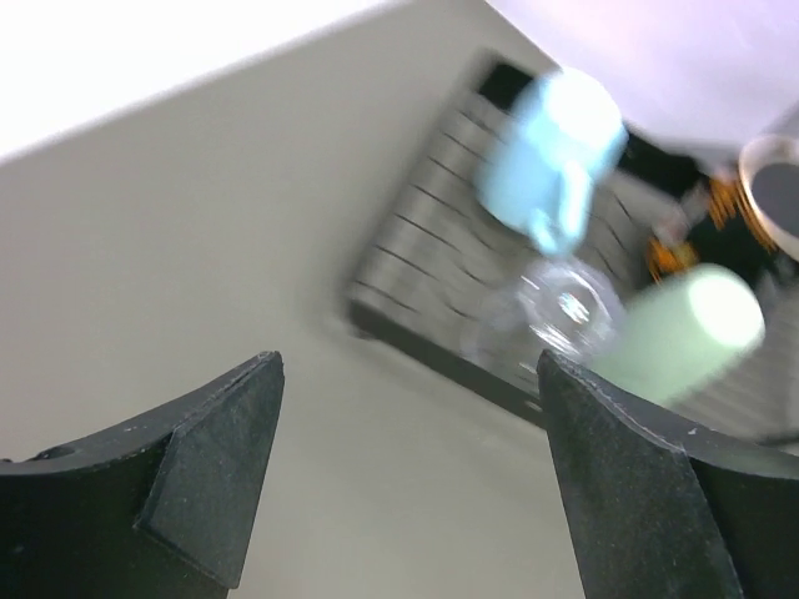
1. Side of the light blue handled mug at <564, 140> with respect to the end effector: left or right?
Right
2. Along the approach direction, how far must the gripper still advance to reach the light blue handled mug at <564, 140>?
23.0 cm
